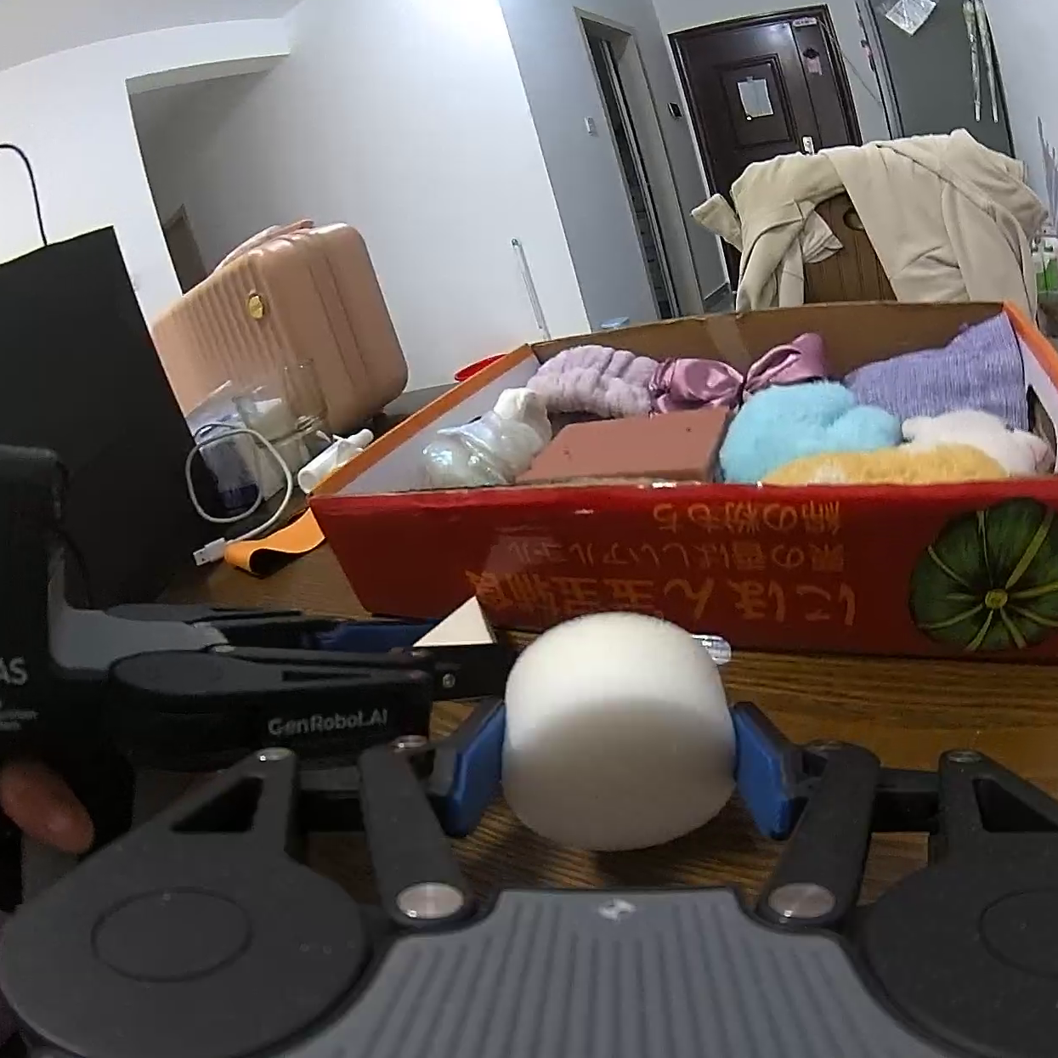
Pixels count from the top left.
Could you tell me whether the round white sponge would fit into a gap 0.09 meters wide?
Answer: yep
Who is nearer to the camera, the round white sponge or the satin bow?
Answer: I'd say the round white sponge.
